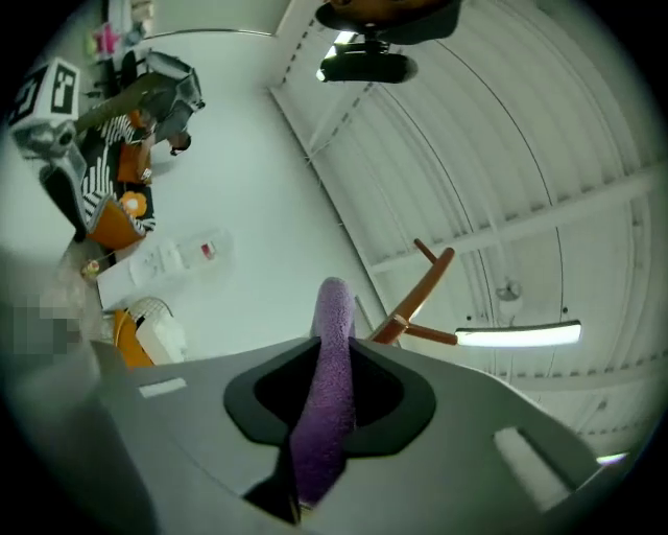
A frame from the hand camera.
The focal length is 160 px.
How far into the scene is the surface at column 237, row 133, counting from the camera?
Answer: 1.66 m
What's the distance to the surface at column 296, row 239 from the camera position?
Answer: 1.83 m
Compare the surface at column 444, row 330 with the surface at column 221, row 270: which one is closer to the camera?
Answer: the surface at column 221, row 270
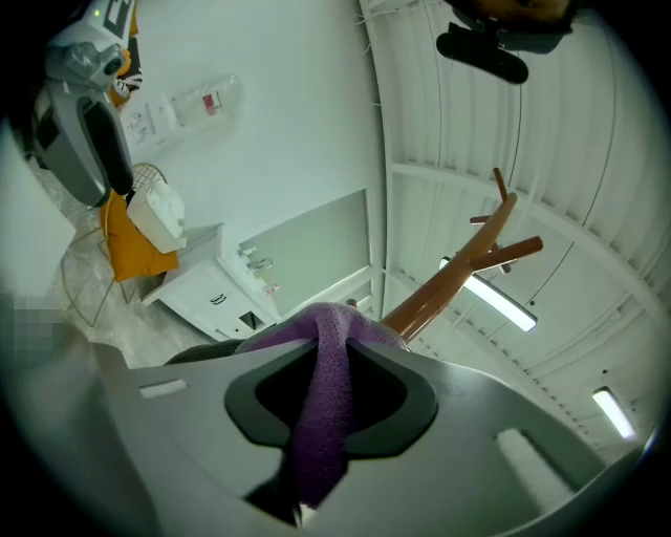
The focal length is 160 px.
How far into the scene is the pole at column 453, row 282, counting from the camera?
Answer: 0.14 m
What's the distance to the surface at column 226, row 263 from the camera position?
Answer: 0.97 m
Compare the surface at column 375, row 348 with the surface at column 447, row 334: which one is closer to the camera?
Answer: the surface at column 375, row 348
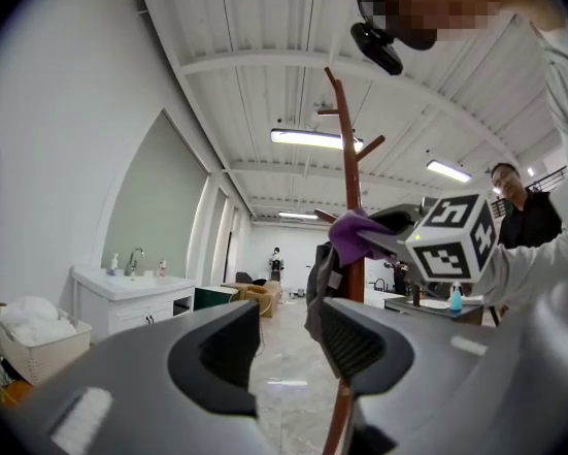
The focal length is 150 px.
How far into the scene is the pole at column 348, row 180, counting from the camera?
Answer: 0.32 m
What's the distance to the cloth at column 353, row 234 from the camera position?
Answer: 0.26 m
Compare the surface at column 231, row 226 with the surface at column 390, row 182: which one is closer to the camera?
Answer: the surface at column 390, row 182
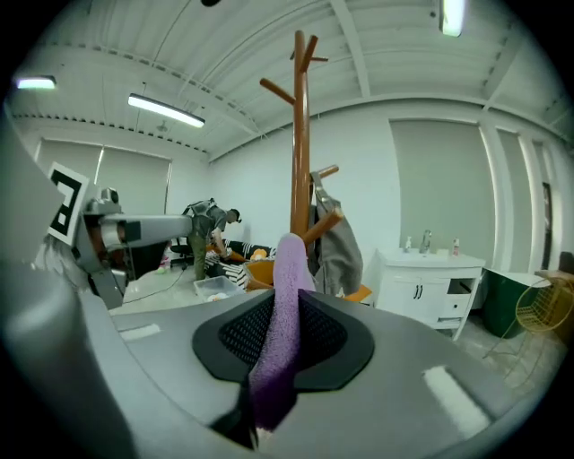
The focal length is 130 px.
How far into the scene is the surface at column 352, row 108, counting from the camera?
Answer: 1.49 m
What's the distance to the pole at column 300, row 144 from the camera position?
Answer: 0.23 m
